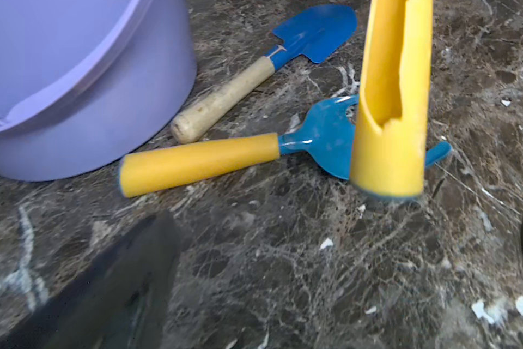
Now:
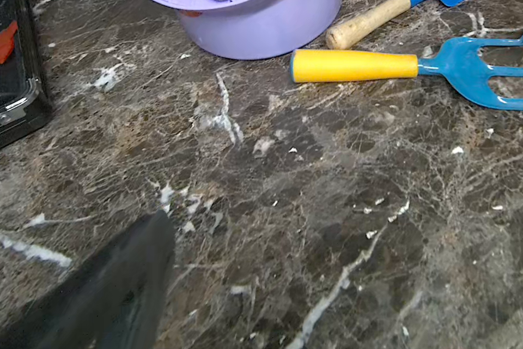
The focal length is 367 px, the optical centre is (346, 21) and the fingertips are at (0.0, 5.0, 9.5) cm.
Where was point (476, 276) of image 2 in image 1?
out of view
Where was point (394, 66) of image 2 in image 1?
[250, 152]
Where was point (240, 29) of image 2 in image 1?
[47, 142]
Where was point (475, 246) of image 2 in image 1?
out of view
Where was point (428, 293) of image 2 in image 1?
out of view
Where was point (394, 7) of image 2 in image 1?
[254, 76]
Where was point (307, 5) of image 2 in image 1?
[142, 92]
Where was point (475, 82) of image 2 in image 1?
[344, 152]
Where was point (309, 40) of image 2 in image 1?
[153, 133]
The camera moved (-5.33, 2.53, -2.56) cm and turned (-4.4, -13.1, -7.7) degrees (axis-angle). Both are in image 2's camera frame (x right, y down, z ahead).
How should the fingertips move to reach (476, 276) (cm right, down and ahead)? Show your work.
Match in image 1: out of view, so can't triangulate
Depth by eye ≈ 20.0 cm
Right of the camera ≈ 7.1 cm
Down from the camera ≈ 13.1 cm
From the fingertips = (right, down, depth) - fingertips = (7.1, 13.1, 20.0) - (0.0, 5.0, 9.5) = (7.1, 8.1, 10.5) cm
Between the fingers? no
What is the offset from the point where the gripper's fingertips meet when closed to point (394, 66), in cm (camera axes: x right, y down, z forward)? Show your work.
Match in image 1: (250, 152)
Lens distortion: small
With the camera's turn undone = (250, 152) rotated by (4.4, 13.1, 7.7) degrees = (323, 109)
Parallax in x = 323 - 394 = -71 px
Pixels from centre = 323 - 346 = -23 px
Depth = (focal length · move right - pixels from centre · move ahead) / parallax = (367 · (-5.33) - (-23) · (-2.56)) / (-71) = (-1956.11 - 58.88) / (-71) = -2014.99 / (-71) = 28.4 cm
Right of the camera ≈ 3.7 cm
Down from the camera ≈ 3.3 cm
From the fingertips = (right, down, depth) - fingertips = (3.7, 3.3, 28.4) - (0.0, 5.0, 9.5) = (3.7, -1.7, 18.9) cm
Between the fingers? no
